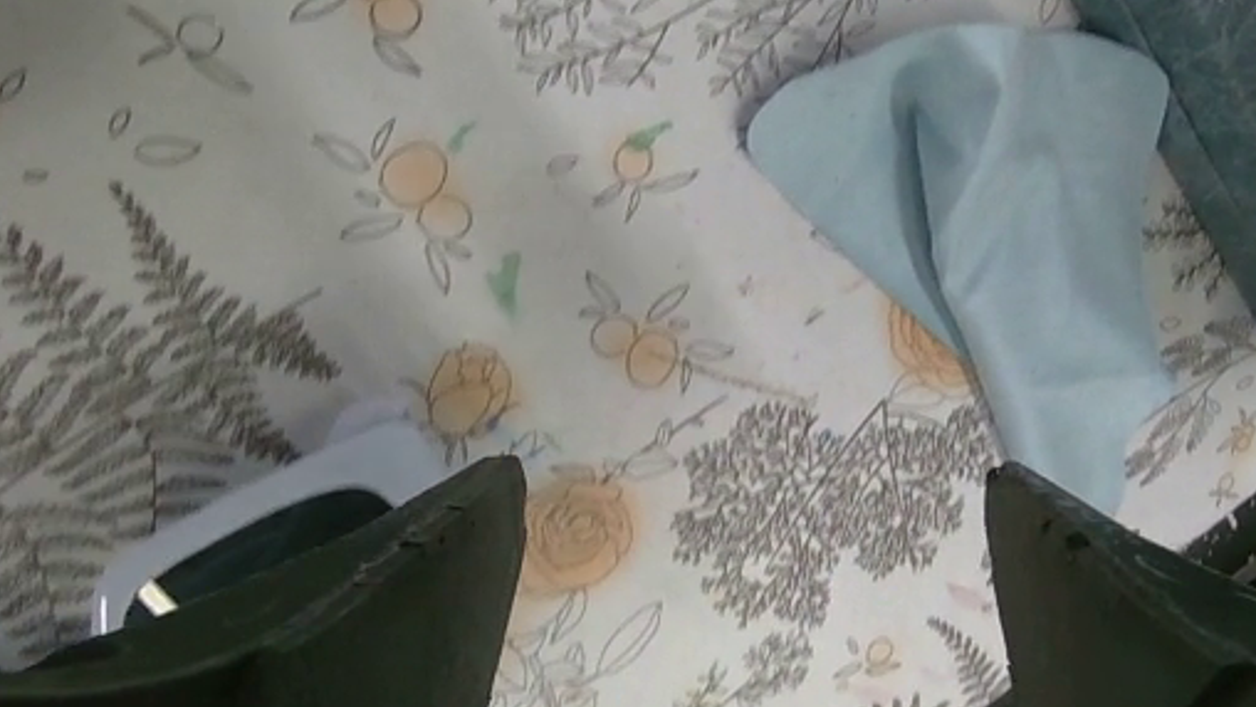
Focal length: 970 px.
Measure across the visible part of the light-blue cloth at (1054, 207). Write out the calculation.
Actual size ~ 8.1 cm
Edges: (922, 322), (1163, 113)
Size in pixels = sqrt((1163 - 922)**2 + (322 - 113)**2) = 319 px
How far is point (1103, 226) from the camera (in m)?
0.248
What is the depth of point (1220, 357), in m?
0.274
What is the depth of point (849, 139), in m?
0.215
